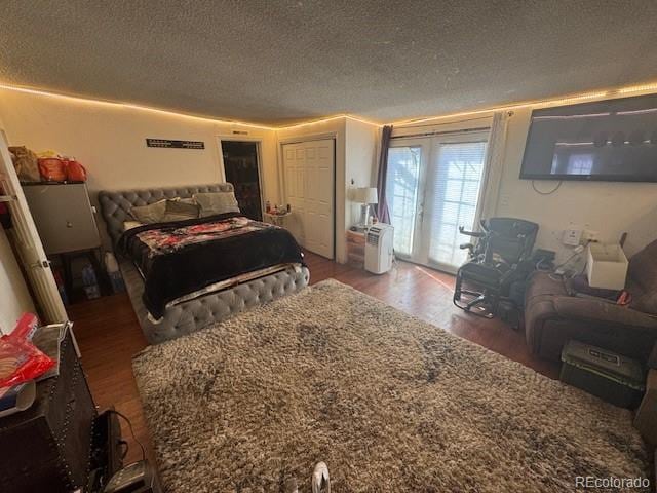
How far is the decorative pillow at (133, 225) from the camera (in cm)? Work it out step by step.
Endpoints: (123, 230), (142, 224)
Real size ≈ 26.0 cm
Size in pixels = √((142 - 123)² + (230 - 224)²) = 20 px
Focal length ≈ 250 px
Depth = focal length · real size / size in pixels = 250 · 26.0 / 20 = 325.0 cm
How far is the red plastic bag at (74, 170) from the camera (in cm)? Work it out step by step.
Endpoints: (73, 159), (73, 182)
Real size ≈ 26.3 cm
Size in pixels = 182 - 159 = 23 px
Depth = focal length · real size / size in pixels = 250 · 26.3 / 23 = 285.9 cm
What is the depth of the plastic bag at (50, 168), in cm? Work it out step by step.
Endpoints: (39, 169), (64, 169)
Real size ≈ 26.9 cm
Size in pixels = 64 - 39 = 25 px
Depth = focal length · real size / size in pixels = 250 · 26.9 / 25 = 269.0 cm
